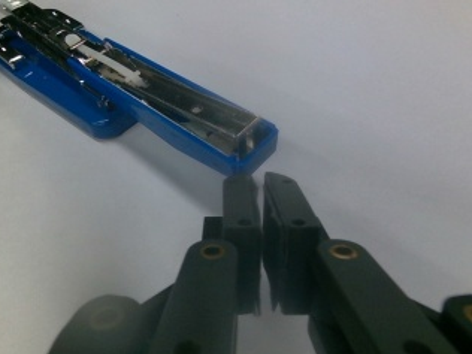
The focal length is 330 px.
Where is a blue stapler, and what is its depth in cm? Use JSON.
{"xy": [111, 90], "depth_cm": 15.0}
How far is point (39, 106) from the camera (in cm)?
19.0
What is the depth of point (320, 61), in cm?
20.0
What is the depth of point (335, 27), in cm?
22.2
